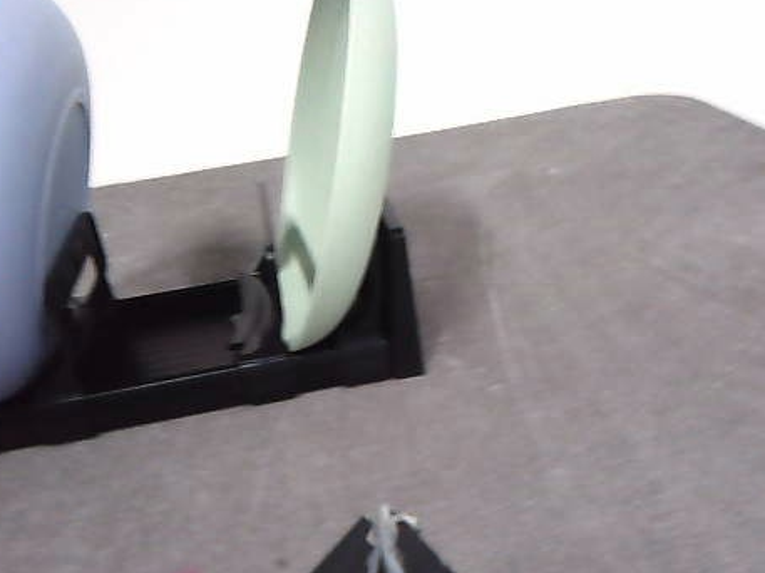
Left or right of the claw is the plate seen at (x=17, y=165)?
left
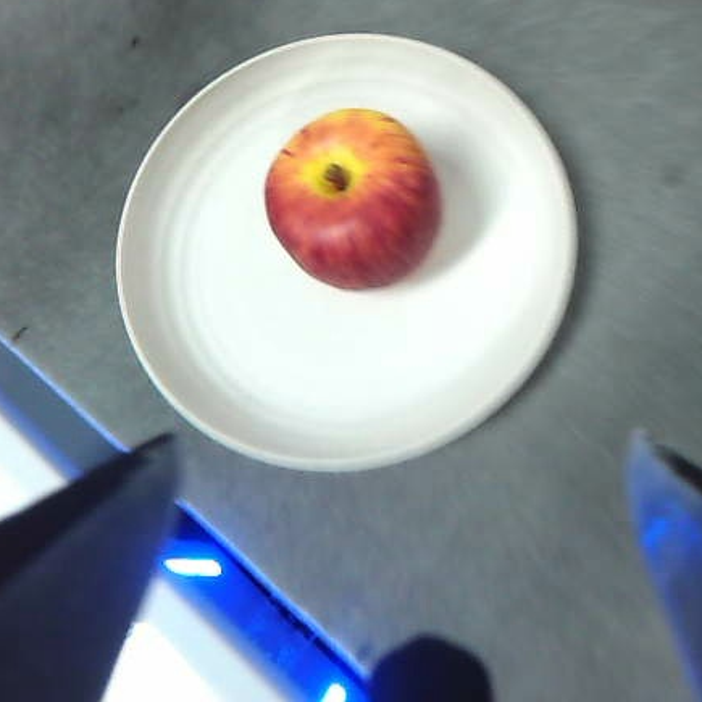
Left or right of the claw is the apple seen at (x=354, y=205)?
left
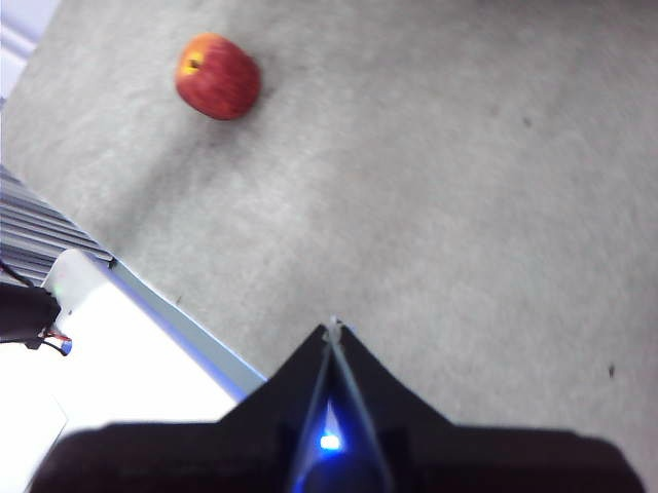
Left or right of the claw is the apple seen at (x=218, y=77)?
left
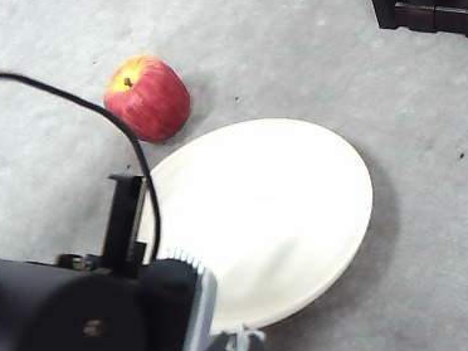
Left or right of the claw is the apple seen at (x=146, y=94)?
left
